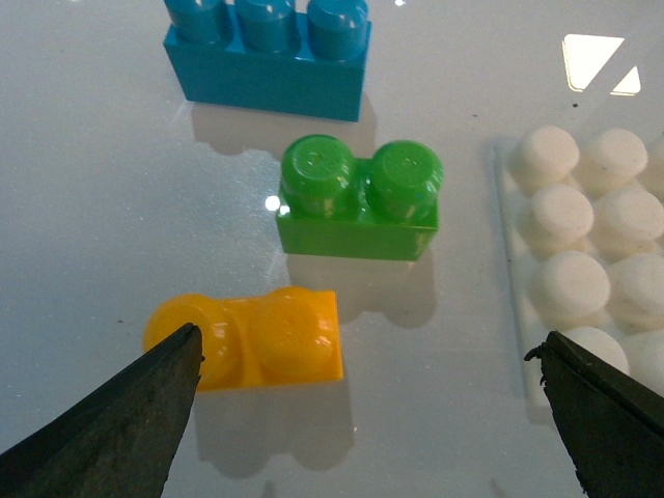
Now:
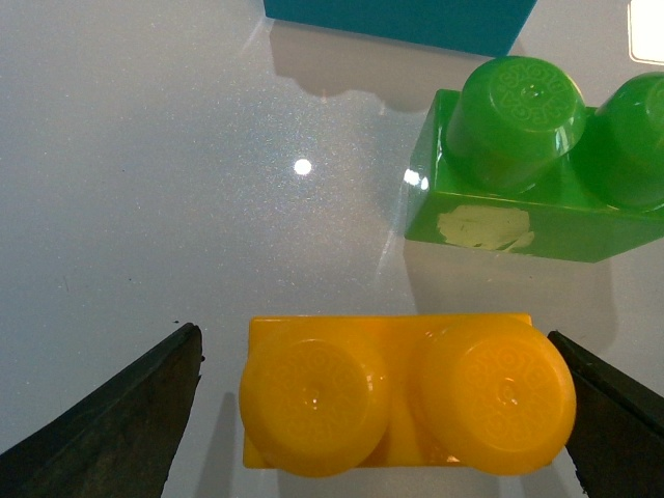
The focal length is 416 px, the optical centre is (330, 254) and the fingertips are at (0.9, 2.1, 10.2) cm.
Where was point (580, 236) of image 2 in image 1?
[387, 242]
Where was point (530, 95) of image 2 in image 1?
[315, 158]
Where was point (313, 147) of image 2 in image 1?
[225, 190]
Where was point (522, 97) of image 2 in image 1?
[310, 159]
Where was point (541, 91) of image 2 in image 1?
[322, 155]
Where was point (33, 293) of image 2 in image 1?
out of view
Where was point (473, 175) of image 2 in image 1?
[301, 206]
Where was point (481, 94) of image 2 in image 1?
[289, 159]
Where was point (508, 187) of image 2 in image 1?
[319, 212]
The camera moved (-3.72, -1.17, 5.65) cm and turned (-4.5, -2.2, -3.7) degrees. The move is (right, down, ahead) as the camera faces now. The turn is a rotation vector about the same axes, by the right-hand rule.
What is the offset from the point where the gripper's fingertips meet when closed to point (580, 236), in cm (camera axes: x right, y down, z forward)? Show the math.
Same point in image 1: (387, 242)
Lens distortion: small
With the camera's turn undone = (387, 242) rotated by (4.5, 2.2, 3.7) degrees = (405, 213)
Shift in x = 405 - 580 = -175 px
Pixels from centre = 405 - 330 = 75 px
Depth = (focal length · move right - pixels from centre · move ahead) / shift = (416 · (-3.72) - 75 · 5.65) / (-175) = (-1547.52 - 423.75) / (-175) = -1971.27 / (-175) = 11.3 cm
Right of the camera = (x - centre x) · depth / focal length = (580 - 330) · 11.3 / 416 = 6.8 cm
Down from the camera = (y - centre y) · depth / focal length = (236 - 254) · 11.3 / 416 = -0.5 cm
From the fingertips = (right, down, depth) - fingertips = (6.8, -0.5, 11.3) - (0.9, 2.1, 10.2) = (5.9, -2.6, 1.1) cm
Between the fingers? no
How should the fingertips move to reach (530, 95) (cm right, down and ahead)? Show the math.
Same point in image 1: (315, 158)
Lens distortion: small
With the camera's turn undone = (315, 158) rotated by (4.5, 2.2, 3.7) degrees = (338, 123)
Shift in x = 338 - 530 = -192 px
Pixels from centre = 338 - 330 = 8 px
Depth = (focal length · move right - pixels from centre · move ahead) / shift = (416 · (-3.72) - 8 · 5.65) / (-192) = (-1547.52 - 45.2) / (-192) = -1592.72 / (-192) = 8.3 cm
Right of the camera = (x - centre x) · depth / focal length = (530 - 330) · 8.3 / 416 = 4.0 cm
Down from the camera = (y - centre y) · depth / focal length = (95 - 254) · 8.3 / 416 = -3.2 cm
From the fingertips = (right, down, depth) - fingertips = (4.0, -3.2, 8.3) - (0.9, 2.1, 10.2) = (3.1, -5.3, -1.9) cm
Between the fingers? no
